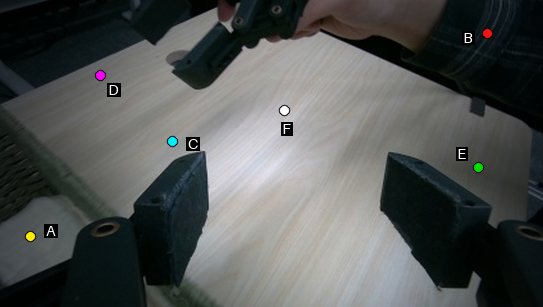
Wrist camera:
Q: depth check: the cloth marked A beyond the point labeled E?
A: No.
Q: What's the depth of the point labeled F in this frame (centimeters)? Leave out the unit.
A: 40.1
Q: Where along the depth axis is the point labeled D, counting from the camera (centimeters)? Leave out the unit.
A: 39.9
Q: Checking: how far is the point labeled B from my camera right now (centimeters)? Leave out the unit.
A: 24.5
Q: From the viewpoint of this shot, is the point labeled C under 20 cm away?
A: No.
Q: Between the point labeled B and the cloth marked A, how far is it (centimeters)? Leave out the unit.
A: 44.0
